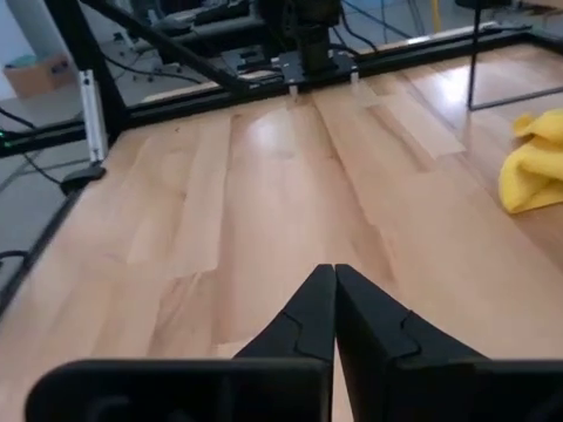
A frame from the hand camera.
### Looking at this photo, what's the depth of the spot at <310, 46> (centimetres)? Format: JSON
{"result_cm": 63.2}

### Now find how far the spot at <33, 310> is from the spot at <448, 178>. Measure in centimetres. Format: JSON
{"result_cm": 40.0}

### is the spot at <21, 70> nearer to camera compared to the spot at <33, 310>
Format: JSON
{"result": false}

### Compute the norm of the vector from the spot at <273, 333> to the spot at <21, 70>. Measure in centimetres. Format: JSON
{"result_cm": 455.4}

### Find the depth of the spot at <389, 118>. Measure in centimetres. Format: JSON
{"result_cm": 50.1}

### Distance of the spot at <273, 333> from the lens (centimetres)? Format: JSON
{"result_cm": 6.6}

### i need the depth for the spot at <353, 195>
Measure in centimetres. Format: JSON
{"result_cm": 37.9}

